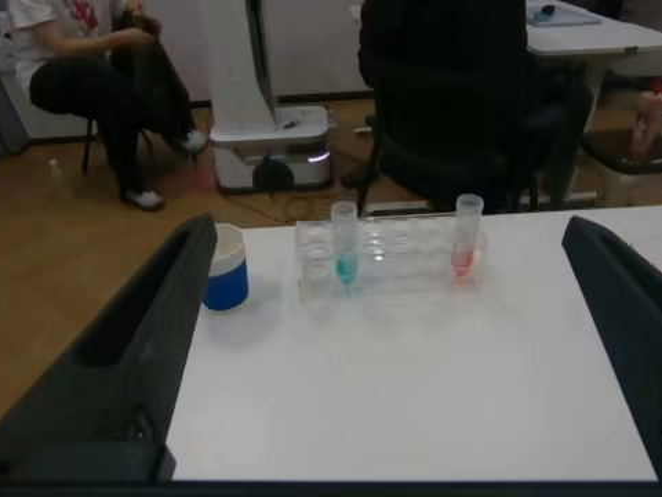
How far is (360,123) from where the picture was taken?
299.4cm

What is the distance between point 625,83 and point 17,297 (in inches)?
144.57

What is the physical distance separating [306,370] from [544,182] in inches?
38.21

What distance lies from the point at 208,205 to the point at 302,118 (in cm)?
63.9

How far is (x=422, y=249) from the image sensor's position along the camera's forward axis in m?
0.60

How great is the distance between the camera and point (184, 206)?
7.175 ft

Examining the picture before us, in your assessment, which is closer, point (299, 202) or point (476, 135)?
point (476, 135)

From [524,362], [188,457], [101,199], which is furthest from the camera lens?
[101,199]

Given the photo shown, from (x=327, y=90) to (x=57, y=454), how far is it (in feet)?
11.46

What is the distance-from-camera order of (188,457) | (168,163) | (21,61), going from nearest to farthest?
(188,457) < (21,61) < (168,163)

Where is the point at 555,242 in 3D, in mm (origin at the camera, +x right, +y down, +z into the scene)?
(329, -9, 634)

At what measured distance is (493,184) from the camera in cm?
124.9

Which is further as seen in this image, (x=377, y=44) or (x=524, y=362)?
(x=377, y=44)

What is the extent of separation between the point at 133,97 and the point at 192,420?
1.95 meters

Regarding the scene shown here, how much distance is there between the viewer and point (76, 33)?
2.02 m

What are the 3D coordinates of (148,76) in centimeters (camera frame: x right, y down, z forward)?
(-89.0, -84.1, 221.4)

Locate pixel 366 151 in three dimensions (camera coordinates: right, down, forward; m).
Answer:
(0.212, -0.575, 2.625)

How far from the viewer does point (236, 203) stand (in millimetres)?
2183

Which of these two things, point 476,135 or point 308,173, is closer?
point 476,135

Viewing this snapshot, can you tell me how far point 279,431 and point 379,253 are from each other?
268mm

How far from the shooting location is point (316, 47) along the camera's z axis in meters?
3.16

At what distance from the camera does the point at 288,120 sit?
224.1 cm

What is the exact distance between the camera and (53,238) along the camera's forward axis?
204.2 centimetres
